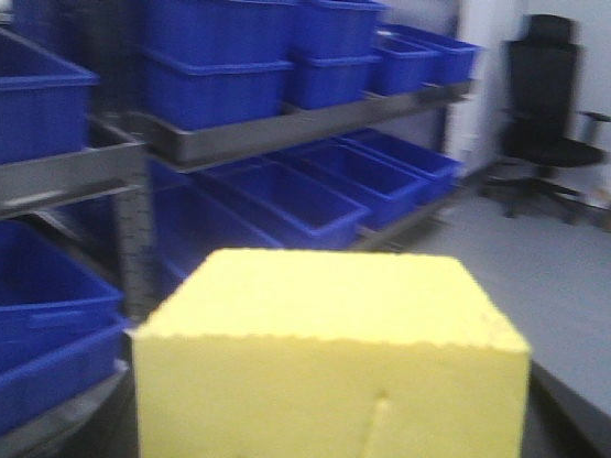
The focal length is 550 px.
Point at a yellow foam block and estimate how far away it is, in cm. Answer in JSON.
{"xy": [329, 331], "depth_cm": 7.8}
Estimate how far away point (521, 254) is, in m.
3.700
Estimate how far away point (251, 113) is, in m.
1.358
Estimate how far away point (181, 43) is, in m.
1.140
